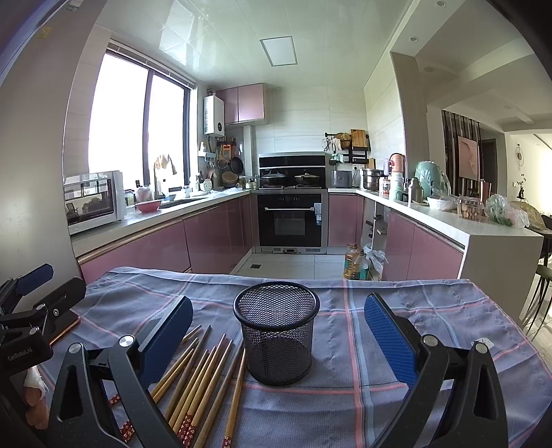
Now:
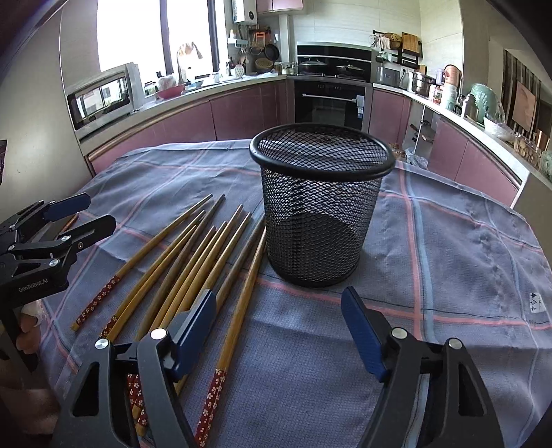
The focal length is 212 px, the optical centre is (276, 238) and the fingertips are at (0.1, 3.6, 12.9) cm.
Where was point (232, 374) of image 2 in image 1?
[235, 439]
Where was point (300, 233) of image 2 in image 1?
[268, 353]
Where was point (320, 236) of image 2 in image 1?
[282, 354]
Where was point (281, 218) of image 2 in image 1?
[254, 344]
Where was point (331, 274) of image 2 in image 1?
[291, 376]
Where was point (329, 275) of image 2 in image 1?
[291, 376]
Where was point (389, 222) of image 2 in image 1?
[333, 334]
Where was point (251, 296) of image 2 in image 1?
[241, 394]
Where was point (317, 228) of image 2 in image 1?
[279, 349]
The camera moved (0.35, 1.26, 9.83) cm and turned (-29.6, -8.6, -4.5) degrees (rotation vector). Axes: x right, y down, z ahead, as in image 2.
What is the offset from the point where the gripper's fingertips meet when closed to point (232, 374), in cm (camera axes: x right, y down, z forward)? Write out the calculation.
Same point in image 1: (235, 439)
Lens distortion: too large to triangulate
Depth ≈ 11.2 cm
Right of the camera ≈ -2.8 cm
Down from the camera ≈ 8.6 cm
From the fingertips = (right, down, depth) − fingertips = (-2.8, 8.6, 11.2) − (0.1, 3.6, 12.9) = (-2.9, 5.0, -1.7) cm
Between the fingers? no
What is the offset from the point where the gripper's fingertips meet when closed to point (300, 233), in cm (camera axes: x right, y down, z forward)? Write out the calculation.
Same point in image 1: (268, 353)
Lens distortion: too large to triangulate
Depth ≈ 12.4 cm
Right of the camera = (x − centre x) × depth / focal length = (300 − 276) × 12.4 / 212 = 1.4 cm
Down from the camera = (y − centre y) × depth / focal length = (233 − 238) × 12.4 / 212 = -0.3 cm
From the fingertips = (right, down, depth) − fingertips = (1.4, -0.3, 12.4) − (0.1, 3.6, 12.9) = (1.3, -3.9, -0.5) cm
Between the fingers? no
